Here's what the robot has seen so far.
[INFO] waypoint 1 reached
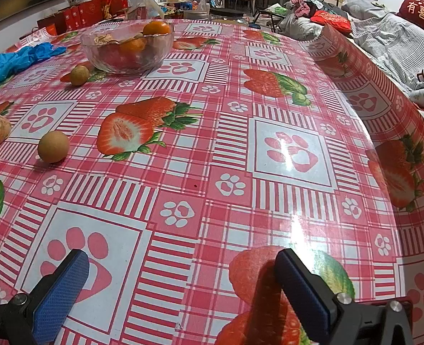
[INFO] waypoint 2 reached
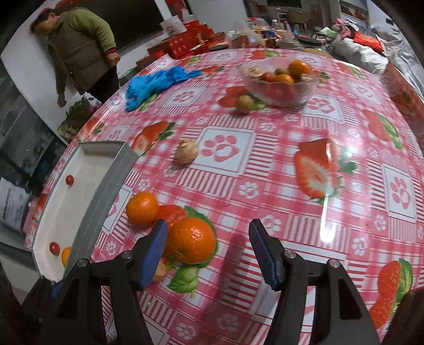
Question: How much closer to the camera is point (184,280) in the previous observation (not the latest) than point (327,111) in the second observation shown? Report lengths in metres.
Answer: 0.074 meters

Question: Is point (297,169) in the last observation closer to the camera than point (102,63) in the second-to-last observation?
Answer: Yes

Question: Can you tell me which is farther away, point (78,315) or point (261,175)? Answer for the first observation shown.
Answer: Point (261,175)

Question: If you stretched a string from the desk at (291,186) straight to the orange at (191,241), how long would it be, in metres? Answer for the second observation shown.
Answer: 0.106 meters

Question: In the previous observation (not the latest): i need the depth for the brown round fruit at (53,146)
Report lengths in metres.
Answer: 0.132 meters

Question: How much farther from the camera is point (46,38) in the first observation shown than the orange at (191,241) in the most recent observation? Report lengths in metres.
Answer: 0.311 meters

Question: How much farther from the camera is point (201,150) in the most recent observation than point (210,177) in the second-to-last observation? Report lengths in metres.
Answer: 0.054 meters

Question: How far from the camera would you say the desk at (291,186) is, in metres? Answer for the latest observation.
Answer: 0.144 meters

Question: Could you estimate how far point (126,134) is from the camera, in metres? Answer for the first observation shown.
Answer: 0.168 meters

